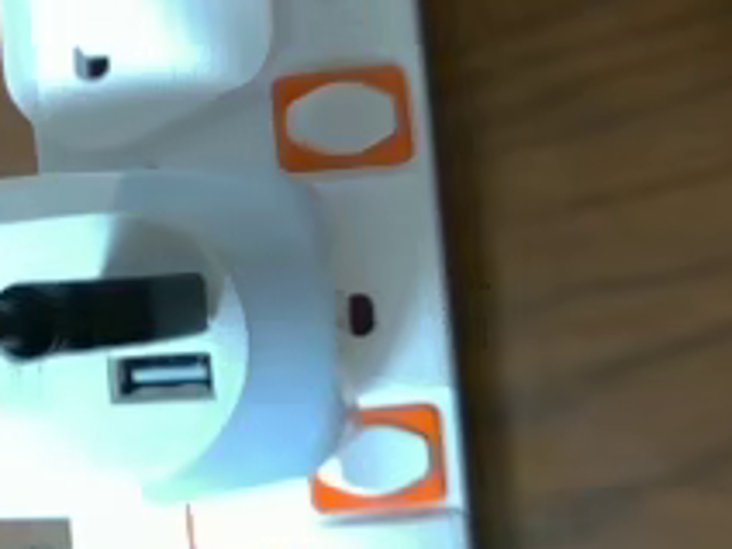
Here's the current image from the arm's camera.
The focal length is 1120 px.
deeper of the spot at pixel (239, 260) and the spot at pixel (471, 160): The spot at pixel (471, 160).
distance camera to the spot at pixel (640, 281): 201 millimetres.
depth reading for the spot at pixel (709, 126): 199 millimetres.
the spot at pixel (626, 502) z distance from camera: 203 millimetres.
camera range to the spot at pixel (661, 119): 200 millimetres.
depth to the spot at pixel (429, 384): 185 millimetres.
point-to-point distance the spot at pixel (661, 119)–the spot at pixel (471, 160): 31 millimetres.
